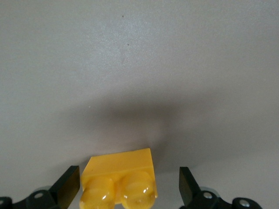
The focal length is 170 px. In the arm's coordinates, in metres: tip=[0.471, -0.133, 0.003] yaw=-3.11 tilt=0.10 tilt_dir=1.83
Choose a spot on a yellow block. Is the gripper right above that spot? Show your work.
Yellow block: pixel (118, 180)
Spot straight below the gripper: (130, 170)
Error right in the picture ≈ -0.008 m
Error up in the picture ≈ 0.005 m (measured parallel to the ground, though from here the point appears below the landing spot)
Picture right, in the arm's axes = (cos(yaw), sin(yaw)) = (cos(-3.11), sin(-3.11)) = (-1.000, -0.032)
Picture up, in the arm's axes = (-sin(yaw), cos(yaw)) = (0.032, -1.000)
Move = error right · picture right + error up · picture up = -0.008 · (-1.000, -0.032) + 0.005 · (0.032, -1.000) = (0.008, -0.005) m
Goal = tip + move = (0.471, -0.133) + (0.008, -0.005) = (0.479, -0.138) m
Distance to move = √(0.008² + (-0.005)²) = 0.009 m
Lined up (within 0.02 m)? 0.009 < 0.02, so yes
